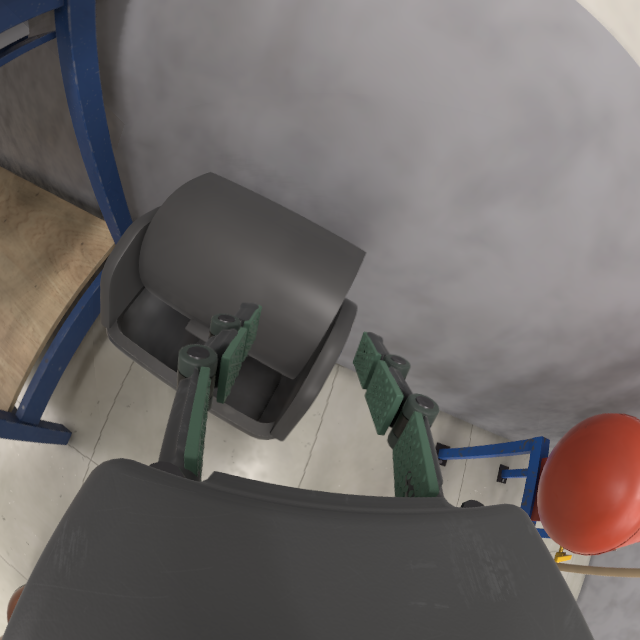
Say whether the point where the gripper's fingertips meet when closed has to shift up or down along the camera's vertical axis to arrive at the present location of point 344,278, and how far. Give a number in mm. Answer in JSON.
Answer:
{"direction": "up", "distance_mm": 65}

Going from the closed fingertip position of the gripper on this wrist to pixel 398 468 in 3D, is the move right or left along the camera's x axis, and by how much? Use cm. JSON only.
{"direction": "right", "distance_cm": 3.8}

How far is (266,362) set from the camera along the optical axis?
38.2 centimetres

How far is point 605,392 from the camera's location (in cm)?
44.8

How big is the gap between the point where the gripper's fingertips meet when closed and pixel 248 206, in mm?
252

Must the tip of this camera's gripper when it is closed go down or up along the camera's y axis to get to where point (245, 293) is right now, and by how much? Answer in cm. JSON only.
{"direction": "up", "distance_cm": 4.7}

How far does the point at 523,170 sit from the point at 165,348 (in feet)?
2.290

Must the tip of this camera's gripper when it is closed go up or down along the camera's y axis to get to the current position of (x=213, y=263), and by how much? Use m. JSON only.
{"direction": "up", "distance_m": 0.082}

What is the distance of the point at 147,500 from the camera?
3.1cm

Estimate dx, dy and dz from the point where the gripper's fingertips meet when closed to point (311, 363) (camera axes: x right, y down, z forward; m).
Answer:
(-0.003, 0.033, 0.156)

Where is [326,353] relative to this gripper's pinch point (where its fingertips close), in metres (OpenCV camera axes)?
(0.013, 0.019, 0.141)

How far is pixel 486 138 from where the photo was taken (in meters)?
0.226

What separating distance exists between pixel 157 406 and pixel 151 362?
1.345ft

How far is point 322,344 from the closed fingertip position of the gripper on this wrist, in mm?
156

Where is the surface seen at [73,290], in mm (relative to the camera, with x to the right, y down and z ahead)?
(-539, -64, 469)

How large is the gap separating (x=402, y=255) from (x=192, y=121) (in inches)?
14.87

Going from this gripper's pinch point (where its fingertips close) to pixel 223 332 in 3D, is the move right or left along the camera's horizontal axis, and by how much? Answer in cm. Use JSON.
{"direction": "left", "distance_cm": 4.0}

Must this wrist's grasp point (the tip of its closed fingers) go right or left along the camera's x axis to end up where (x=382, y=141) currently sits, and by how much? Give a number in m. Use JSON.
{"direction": "right", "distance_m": 0.077}

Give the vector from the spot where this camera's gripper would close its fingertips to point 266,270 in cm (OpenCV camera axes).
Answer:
(-5.3, -7.2, 14.7)

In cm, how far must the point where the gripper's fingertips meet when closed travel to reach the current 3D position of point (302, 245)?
19.7
